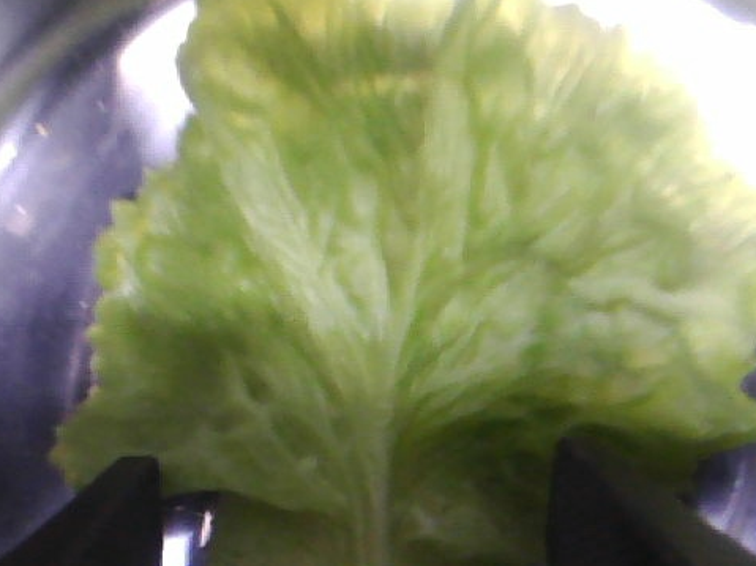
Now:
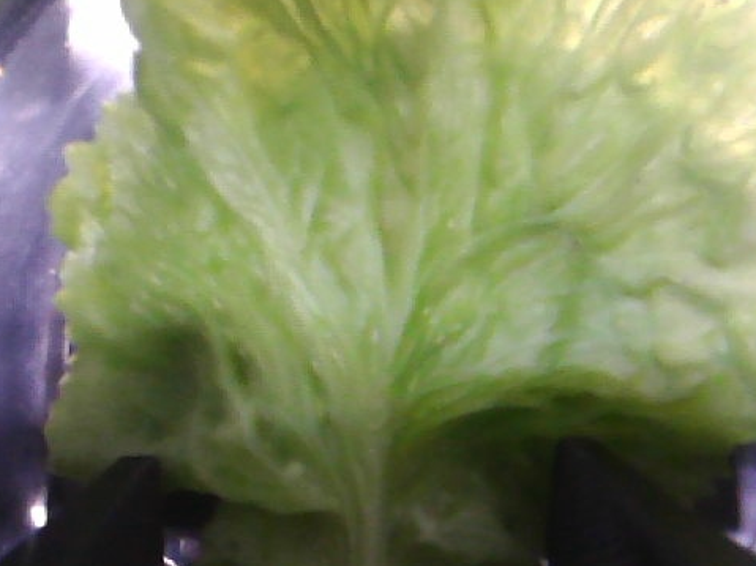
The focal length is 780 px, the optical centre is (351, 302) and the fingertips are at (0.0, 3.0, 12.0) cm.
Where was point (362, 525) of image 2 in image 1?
[369, 517]
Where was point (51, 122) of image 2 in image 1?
[84, 173]
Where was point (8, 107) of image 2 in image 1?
[48, 161]
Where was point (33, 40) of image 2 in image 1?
[74, 103]
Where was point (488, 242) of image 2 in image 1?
[476, 266]
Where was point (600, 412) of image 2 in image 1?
[576, 422]
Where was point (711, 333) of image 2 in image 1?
[665, 341]
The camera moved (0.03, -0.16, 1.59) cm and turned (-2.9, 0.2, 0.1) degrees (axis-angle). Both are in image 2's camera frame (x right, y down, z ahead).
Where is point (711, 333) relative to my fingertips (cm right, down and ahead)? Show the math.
Match in image 1: (665, 341)
Lens distortion: small
Corrected for the turn = (665, 341) rotated by (2.9, -0.2, -0.1) degrees = (661, 301)
Parallax in x = 661 - 711 = -50 px
Pixels from centre = 661 - 351 = 310 px
Depth = (focal length · move right - pixels from centre · move ahead) / parallax = (780 · 0.03 - 310 · 1.59) / (-50) = (23.4 - 492.9) / (-50) = -469.5 / (-50) = 9.4 cm
Right of the camera = (x - centre x) · depth / focal length = (711 - 351) · 9.4 / 780 = 4.3 cm
Down from the camera = (y - centre y) · depth / focal length = (333 - 302) · 9.4 / 780 = 0.4 cm
From the fingertips = (right, down, depth) - fingertips = (4.3, 0.4, 9.4) - (0.0, 3.0, 12.0) = (4.3, -2.6, -2.6) cm
Is that point where the fingertips would close? no
